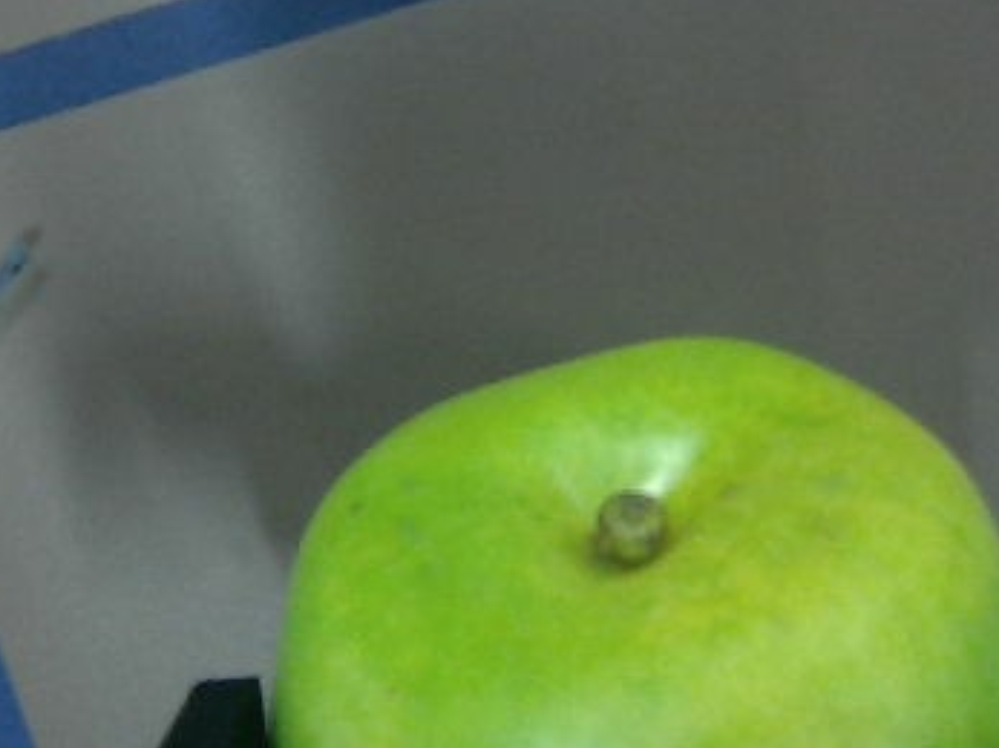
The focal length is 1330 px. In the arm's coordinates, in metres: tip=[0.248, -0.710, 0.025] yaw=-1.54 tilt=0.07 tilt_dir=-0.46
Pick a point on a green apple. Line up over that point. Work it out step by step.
Green apple: at (657, 628)
Going straight down, the gripper lands at: (646, 628)
Offset right in the picture ≈ -0.003 m
Offset up in the picture ≈ 0.023 m
Picture right, in the arm's axes = (cos(yaw), sin(yaw)) = (cos(-1.54), sin(-1.54)) = (0.031, -1.000)
Picture up, in the arm's axes = (-sin(yaw), cos(yaw)) = (1.000, 0.031)
Move = offset right × picture right + offset up × picture up = -0.003 × (0.031, -1.000) + 0.023 × (1.000, 0.031) = (0.023, 0.004) m
New position = tip + move = (0.248, -0.710) + (0.023, 0.004) = (0.271, -0.706) m
Distance to move = √(0.023² + 0.004²) = 0.023 m
Lined up to begin with (within 0.02 m)? 0.023 ≥ 0.02, so no
